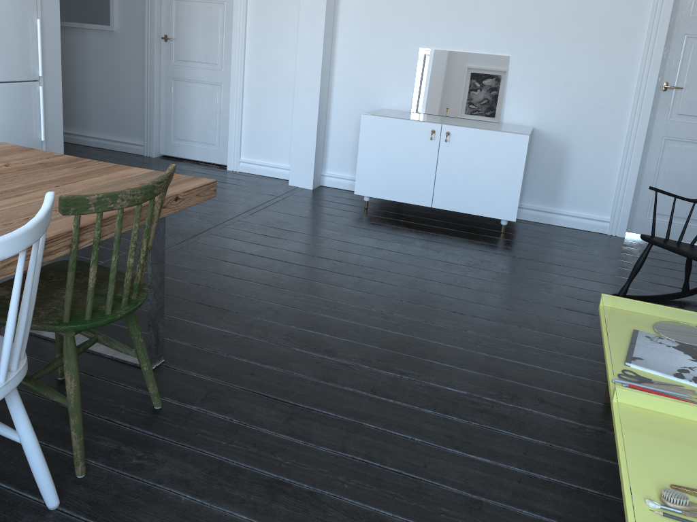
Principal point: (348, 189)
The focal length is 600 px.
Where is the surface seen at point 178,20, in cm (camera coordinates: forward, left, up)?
(546, 155, 155)

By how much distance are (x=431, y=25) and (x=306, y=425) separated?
347 centimetres

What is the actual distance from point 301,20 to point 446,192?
1823mm

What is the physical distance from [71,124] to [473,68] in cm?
403

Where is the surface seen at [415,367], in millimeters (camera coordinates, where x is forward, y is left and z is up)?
(2392, -268, -710)

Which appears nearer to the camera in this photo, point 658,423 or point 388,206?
point 388,206

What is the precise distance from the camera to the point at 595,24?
14.0 feet

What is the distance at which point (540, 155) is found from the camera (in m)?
4.58

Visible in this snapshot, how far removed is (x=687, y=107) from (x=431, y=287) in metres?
2.46

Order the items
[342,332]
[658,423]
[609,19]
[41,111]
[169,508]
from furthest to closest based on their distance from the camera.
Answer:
[658,423] > [609,19] > [41,111] > [342,332] > [169,508]

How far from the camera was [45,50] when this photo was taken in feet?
13.3

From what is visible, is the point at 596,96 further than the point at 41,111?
Yes

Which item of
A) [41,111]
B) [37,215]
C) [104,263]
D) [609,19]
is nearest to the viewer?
[37,215]

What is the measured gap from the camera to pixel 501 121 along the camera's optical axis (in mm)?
4632

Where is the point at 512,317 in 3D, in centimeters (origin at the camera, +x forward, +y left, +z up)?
(294, -81, -63)

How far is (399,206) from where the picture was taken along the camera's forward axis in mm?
4777

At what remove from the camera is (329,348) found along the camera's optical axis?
2485mm

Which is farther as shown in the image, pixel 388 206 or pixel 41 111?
pixel 388 206

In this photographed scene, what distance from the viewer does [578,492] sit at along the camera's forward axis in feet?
5.86

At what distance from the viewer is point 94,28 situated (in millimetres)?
5697

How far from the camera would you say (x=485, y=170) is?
419 centimetres

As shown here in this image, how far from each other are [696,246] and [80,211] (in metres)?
3.07

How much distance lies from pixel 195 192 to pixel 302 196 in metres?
2.79
